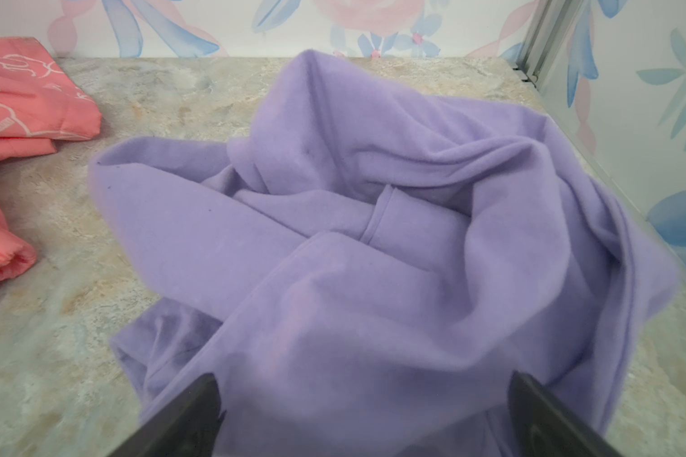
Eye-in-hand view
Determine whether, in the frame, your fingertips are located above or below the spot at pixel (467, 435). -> In the frame, the fingertips are above the spot at pixel (467, 435).
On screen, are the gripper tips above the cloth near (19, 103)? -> No.
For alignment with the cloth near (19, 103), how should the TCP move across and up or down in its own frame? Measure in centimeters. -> Move 24.8 cm to the left and 5.9 cm up.
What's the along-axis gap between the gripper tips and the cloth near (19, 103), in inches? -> 6.8 in forward.
